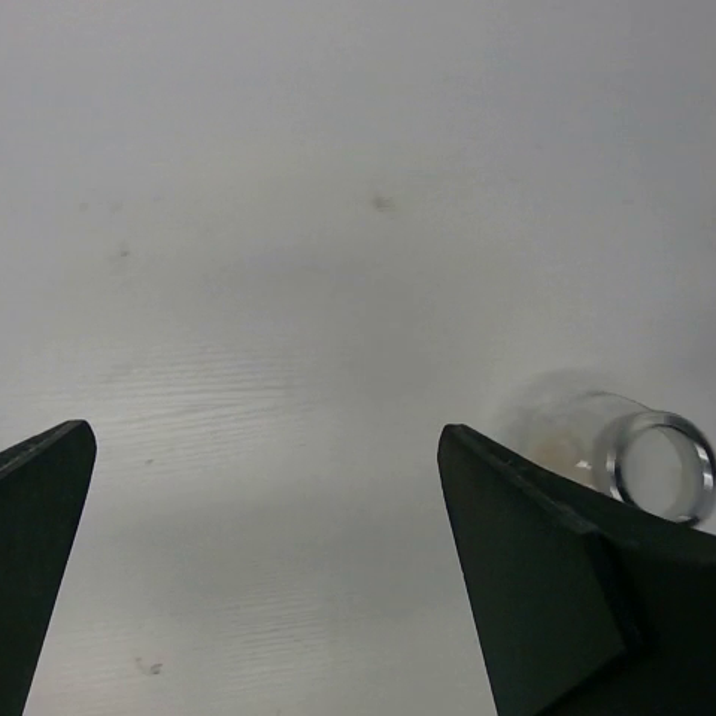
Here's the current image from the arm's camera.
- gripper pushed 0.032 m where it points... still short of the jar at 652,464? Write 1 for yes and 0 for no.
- 1
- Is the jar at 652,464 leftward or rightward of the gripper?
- Pretty sure it's right.
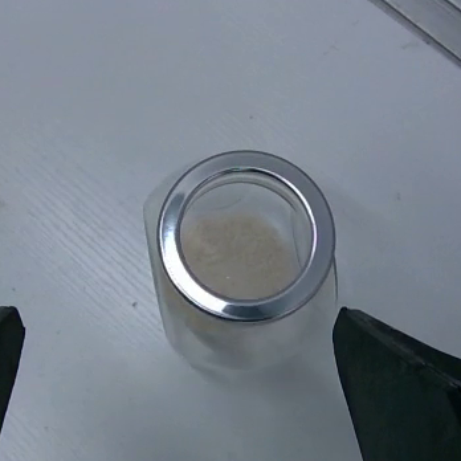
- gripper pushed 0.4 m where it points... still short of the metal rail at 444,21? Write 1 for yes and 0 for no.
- 0
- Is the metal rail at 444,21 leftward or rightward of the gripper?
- Pretty sure it's right.
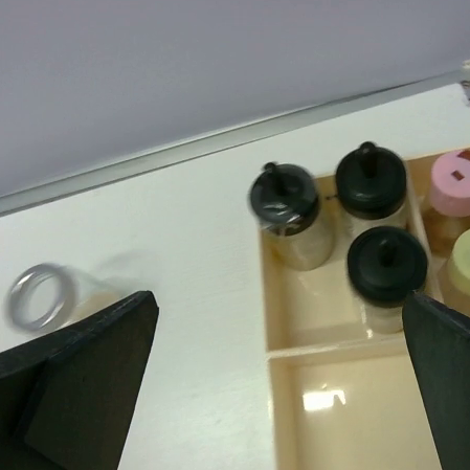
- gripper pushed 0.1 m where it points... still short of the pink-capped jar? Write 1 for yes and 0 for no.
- 1
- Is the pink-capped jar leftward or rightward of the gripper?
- Pretty sure it's right.
